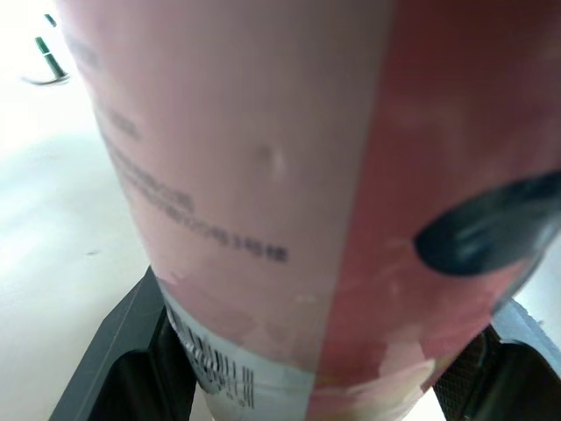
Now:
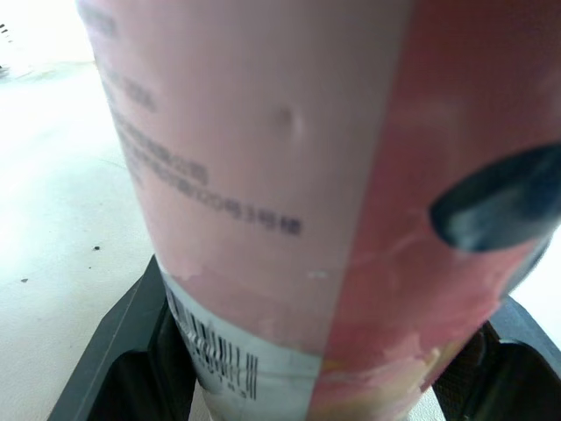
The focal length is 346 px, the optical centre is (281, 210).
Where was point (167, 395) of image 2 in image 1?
on the gripper
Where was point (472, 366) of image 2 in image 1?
on the gripper
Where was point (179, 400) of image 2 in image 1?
on the gripper
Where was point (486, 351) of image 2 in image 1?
on the gripper
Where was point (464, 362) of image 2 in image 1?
on the gripper
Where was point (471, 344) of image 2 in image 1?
on the gripper
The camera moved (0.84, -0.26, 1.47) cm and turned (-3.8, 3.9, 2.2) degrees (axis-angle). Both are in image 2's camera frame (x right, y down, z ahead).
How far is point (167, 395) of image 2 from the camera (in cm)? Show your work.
In image 1: it moves with the camera, so can't triangulate
Estimated depth ≈ 6.3 cm
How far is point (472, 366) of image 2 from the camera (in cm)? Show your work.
In image 1: it moves with the camera, so can't triangulate
Estimated depth ≈ 6.4 cm
